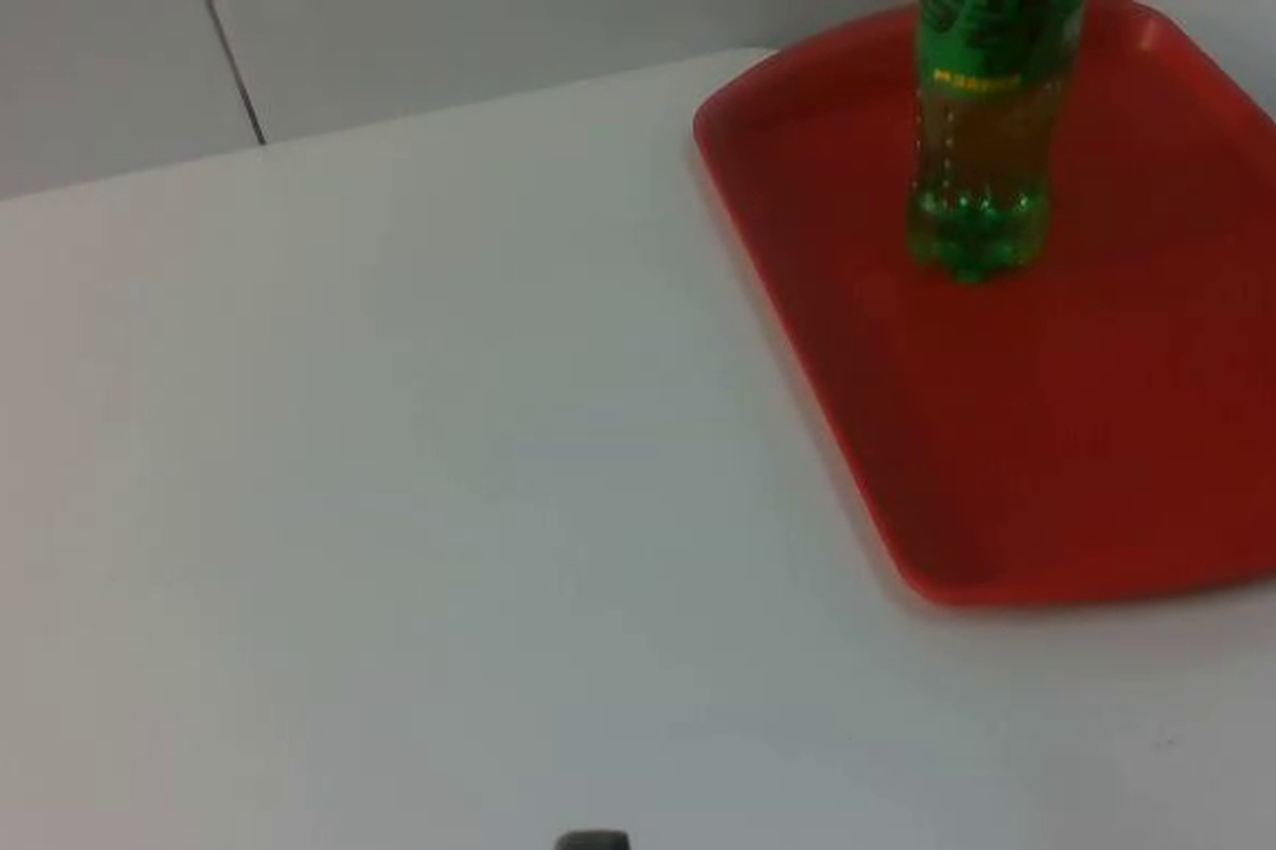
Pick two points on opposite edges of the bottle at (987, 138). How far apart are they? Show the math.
Actual size ~ 5.3 cm
Edge pixels: (918, 134), (1050, 142)
Apparent size = sqrt((1050 - 918)**2 + (142 - 134)**2) = 132 px
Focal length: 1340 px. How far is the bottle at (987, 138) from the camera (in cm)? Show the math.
Depth = focal length * actual size / apparent size = 1340 * 5.3 / 132 = 53.8 cm
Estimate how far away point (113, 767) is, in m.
0.484
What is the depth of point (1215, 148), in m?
0.647
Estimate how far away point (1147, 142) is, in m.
0.655
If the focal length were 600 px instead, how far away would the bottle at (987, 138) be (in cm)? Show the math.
Depth = focal length * actual size / apparent size = 600 * 5.3 / 132 = 24.1 cm
